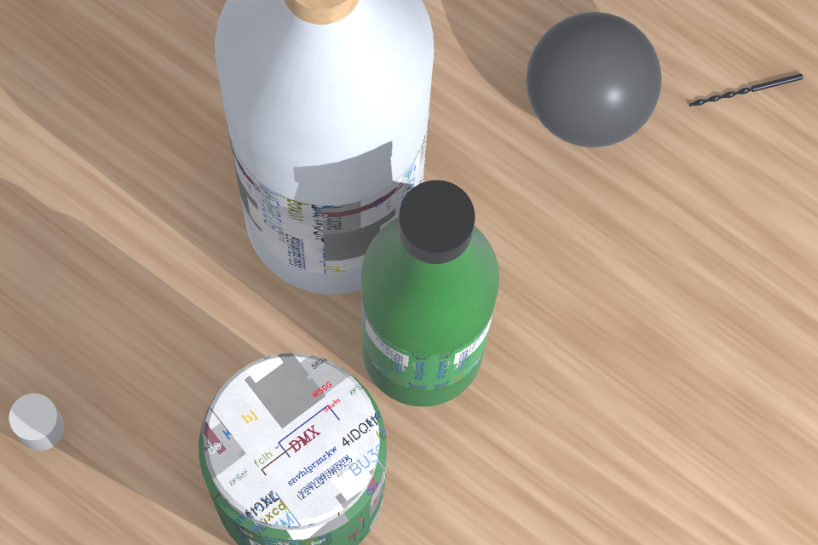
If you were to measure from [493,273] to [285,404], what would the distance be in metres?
0.106

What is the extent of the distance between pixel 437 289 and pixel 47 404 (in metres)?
0.235

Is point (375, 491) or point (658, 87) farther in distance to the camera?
point (658, 87)

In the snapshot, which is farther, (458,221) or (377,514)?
(377,514)

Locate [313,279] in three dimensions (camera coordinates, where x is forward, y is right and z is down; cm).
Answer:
(110.0, -4.6, 0.4)

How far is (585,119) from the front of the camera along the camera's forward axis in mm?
1095

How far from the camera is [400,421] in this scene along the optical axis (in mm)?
1108

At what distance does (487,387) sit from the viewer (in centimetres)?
111.4

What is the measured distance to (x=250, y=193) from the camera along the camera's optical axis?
101.6cm

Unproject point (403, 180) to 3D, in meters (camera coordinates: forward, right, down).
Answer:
(0.991, -0.002, -0.040)

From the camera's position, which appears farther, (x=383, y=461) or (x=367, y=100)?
(x=383, y=461)

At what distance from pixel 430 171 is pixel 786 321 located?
192mm

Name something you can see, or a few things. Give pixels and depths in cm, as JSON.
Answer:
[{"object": "cap", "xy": [37, 421], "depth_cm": 107.7}]

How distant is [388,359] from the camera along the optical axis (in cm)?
103.5

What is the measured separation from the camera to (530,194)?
3.738ft

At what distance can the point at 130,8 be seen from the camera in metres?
1.161

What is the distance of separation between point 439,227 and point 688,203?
0.278 meters

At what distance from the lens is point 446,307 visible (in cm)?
95.6
